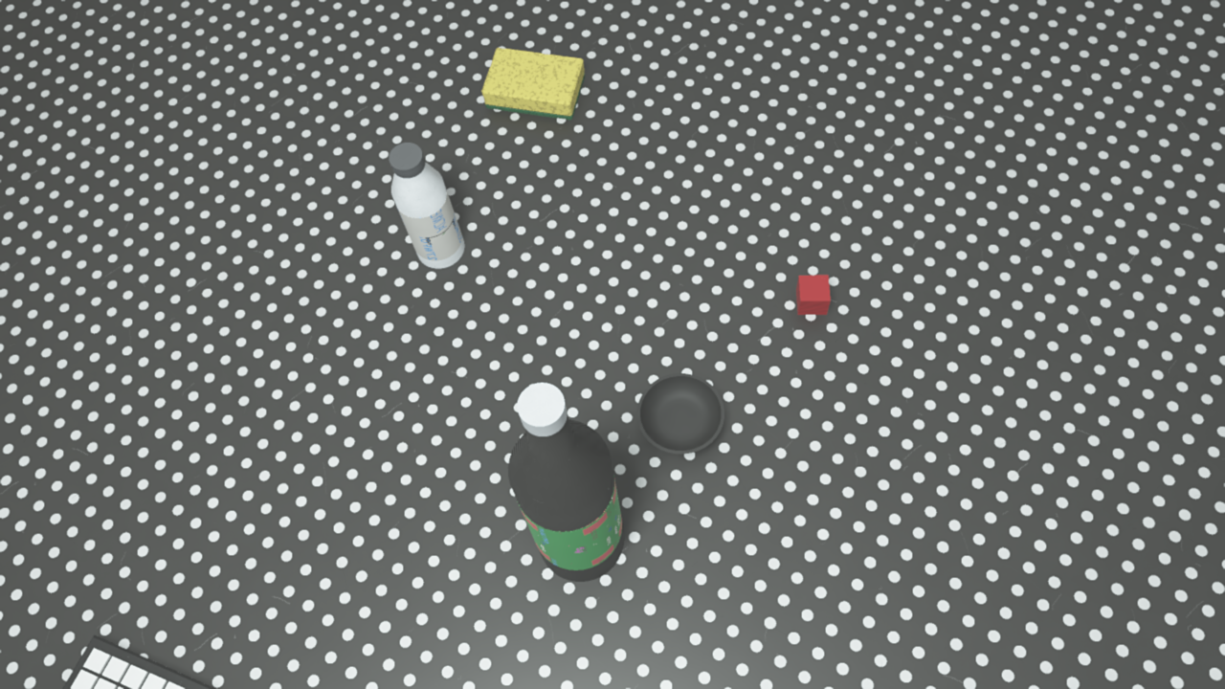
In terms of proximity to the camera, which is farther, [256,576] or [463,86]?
[463,86]

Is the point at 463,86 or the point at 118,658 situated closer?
the point at 118,658

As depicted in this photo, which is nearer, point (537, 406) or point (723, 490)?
point (537, 406)

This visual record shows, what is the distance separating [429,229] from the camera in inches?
39.99

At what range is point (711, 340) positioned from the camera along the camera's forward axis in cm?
102.6

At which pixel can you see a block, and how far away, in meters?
[812, 295], 1.010 meters

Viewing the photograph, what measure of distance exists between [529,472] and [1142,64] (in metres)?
0.834

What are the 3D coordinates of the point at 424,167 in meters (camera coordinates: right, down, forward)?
(-0.170, -0.159, 0.967)

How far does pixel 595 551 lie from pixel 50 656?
1.605 feet

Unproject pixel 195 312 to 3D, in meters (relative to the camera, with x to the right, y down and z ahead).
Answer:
(-0.418, -0.032, 1.074)

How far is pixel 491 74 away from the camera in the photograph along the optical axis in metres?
1.152

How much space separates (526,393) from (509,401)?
1.090 ft

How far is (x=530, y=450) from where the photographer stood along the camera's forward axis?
28.72 inches

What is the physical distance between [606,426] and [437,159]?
359 millimetres

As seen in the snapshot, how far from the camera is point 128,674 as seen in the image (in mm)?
900

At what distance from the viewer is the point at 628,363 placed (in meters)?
1.020

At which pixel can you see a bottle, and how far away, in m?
(425, 208), 0.986 m

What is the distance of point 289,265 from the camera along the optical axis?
3.583ft

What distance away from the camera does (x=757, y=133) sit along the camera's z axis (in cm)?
113.1
